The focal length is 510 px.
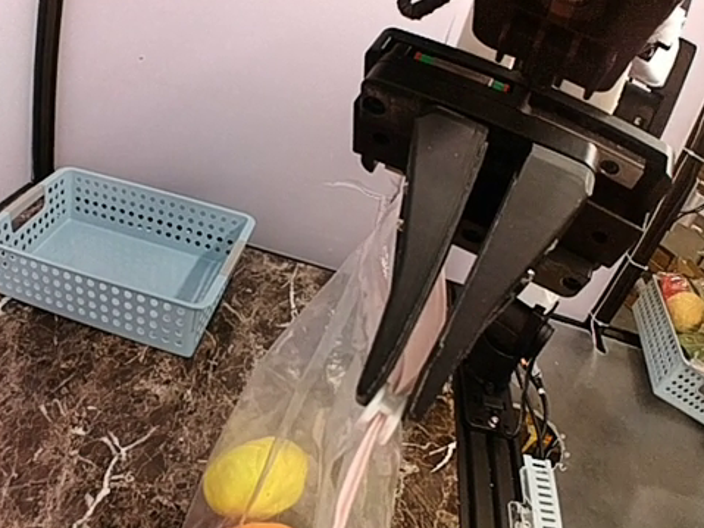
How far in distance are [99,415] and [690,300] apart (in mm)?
911

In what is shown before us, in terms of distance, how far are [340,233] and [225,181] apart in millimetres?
199

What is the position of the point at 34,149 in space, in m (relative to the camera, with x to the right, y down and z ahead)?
(-0.540, -0.205, 0.731)

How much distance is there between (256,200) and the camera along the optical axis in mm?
785

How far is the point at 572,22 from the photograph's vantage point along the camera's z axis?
8.5cm

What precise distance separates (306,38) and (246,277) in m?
0.34

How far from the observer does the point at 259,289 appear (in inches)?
26.16

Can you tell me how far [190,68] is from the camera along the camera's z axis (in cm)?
68.4

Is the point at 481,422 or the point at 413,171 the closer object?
the point at 413,171

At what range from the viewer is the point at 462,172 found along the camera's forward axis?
128 mm

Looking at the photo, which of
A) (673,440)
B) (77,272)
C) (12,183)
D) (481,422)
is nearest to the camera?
(77,272)

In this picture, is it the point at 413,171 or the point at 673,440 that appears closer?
the point at 413,171

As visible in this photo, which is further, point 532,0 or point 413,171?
point 413,171

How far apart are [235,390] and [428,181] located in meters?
0.43

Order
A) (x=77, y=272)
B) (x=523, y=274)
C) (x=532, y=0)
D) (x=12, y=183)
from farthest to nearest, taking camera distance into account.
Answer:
(x=12, y=183)
(x=77, y=272)
(x=523, y=274)
(x=532, y=0)

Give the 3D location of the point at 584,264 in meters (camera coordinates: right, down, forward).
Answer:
(0.081, -0.001, 0.163)

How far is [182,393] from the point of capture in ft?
1.59

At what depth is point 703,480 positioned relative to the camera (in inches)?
22.76

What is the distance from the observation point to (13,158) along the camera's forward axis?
0.68 meters

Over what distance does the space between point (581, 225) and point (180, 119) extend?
696 mm

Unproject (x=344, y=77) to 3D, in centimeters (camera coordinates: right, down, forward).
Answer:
(-0.8, -26.3, 67.8)

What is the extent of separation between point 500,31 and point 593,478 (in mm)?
596

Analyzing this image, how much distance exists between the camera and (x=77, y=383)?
0.45 m
